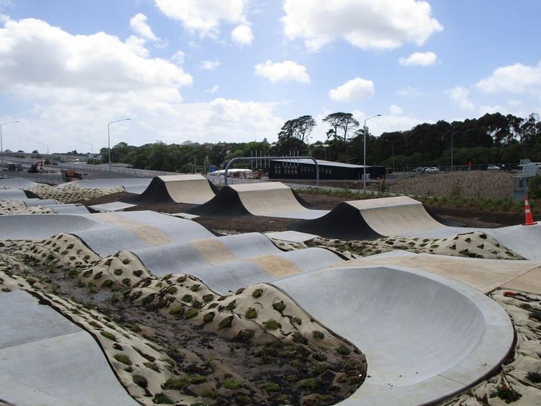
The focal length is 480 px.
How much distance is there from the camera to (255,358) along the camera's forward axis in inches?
273

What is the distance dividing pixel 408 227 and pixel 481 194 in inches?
993

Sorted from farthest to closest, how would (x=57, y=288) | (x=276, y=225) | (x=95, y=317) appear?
(x=276, y=225) > (x=57, y=288) > (x=95, y=317)

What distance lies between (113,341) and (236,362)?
5.62 feet

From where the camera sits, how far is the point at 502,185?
138 ft

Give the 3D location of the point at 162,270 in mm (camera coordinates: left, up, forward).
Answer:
(2459, -1542, 11044)

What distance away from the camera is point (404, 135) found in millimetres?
76579

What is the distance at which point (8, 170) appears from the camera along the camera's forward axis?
67.1 metres

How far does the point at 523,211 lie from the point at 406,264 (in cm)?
1427

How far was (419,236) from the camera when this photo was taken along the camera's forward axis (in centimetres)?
1669

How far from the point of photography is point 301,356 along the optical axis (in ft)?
22.4

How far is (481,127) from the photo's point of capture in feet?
238

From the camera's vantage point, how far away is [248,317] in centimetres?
792

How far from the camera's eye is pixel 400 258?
10454 millimetres

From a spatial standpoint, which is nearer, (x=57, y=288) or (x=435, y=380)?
(x=435, y=380)

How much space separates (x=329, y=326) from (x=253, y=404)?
8.71 ft

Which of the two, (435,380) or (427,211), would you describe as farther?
(427,211)

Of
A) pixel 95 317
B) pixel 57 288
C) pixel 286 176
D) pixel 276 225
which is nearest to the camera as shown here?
pixel 95 317

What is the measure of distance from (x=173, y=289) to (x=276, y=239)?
19.2 feet

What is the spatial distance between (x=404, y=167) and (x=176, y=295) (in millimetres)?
65130

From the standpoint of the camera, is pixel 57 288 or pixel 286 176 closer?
pixel 57 288

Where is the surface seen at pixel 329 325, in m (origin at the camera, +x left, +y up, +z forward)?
(-0.96, -2.00, 7.87)

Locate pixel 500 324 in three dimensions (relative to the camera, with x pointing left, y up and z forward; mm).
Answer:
(-2930, -1545, 6133)
